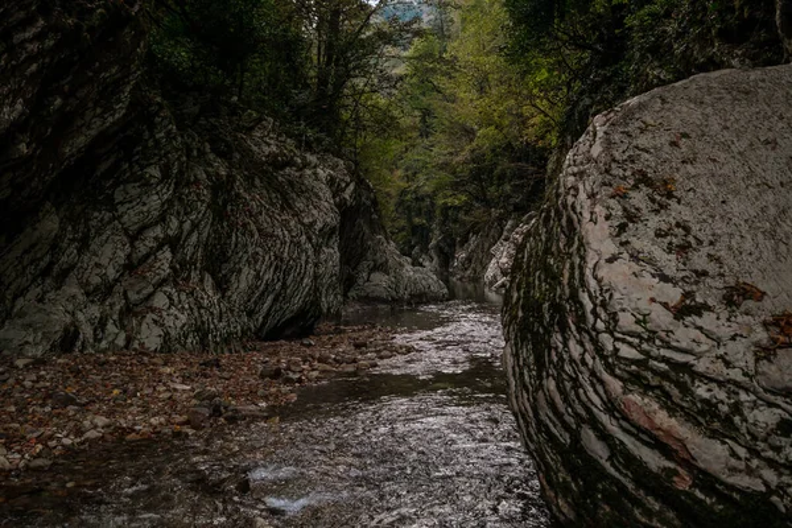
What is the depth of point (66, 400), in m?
5.42
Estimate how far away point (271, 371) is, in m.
7.79
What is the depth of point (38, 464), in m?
4.25
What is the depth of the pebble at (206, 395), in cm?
625.0
